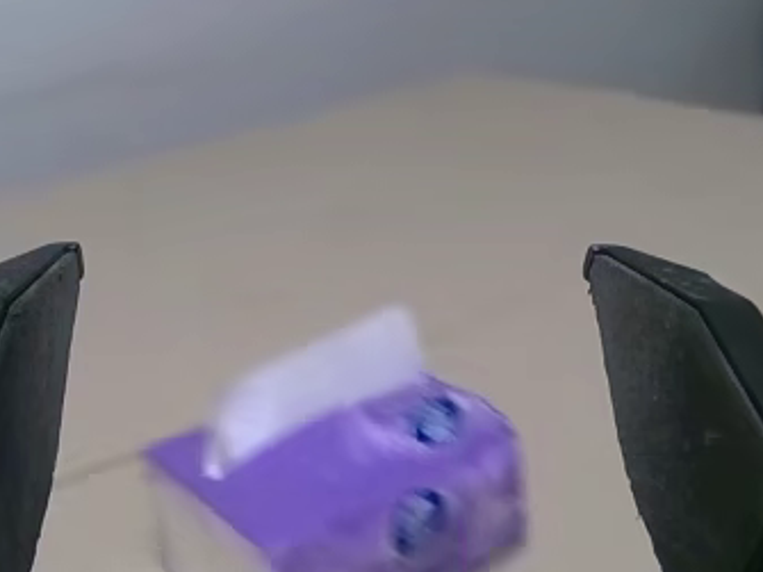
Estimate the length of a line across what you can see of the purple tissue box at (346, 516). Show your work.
True size ≈ 14.7 cm
Endpoints: (165, 558), (522, 476)
Size in pixels = √((522 - 165)² + (558 - 476)²) = 366 px
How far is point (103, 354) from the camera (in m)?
0.58
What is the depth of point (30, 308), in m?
0.10
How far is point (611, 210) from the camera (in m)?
0.67
